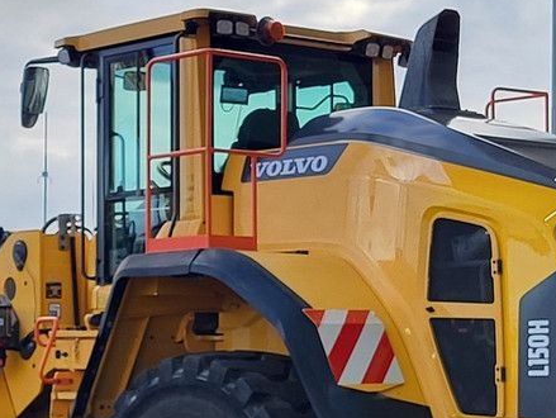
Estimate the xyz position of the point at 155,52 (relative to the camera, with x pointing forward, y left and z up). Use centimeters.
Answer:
(894, 67, 85)

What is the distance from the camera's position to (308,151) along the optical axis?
791cm

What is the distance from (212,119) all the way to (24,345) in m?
1.97

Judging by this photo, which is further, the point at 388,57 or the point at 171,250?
the point at 388,57

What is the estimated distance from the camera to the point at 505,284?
697cm

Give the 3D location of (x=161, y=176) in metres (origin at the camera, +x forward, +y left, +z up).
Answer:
(8.67, 0.62, 0.17)

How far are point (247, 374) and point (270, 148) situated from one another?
1698mm

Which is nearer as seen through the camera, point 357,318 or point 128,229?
point 357,318

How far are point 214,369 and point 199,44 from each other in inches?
82.2

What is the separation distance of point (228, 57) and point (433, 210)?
1742mm

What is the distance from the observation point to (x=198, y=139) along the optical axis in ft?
27.7

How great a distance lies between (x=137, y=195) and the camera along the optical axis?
9.01 metres

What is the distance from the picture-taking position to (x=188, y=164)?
27.6ft

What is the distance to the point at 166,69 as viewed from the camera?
871 cm

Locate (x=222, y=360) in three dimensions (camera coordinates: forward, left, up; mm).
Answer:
(7353, 251, -681)

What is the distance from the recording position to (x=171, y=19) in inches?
346

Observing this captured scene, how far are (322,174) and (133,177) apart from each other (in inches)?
64.7

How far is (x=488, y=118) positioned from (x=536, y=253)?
2109 millimetres

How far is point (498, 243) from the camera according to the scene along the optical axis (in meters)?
7.02

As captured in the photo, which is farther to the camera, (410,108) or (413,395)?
(410,108)

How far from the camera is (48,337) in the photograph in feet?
29.9
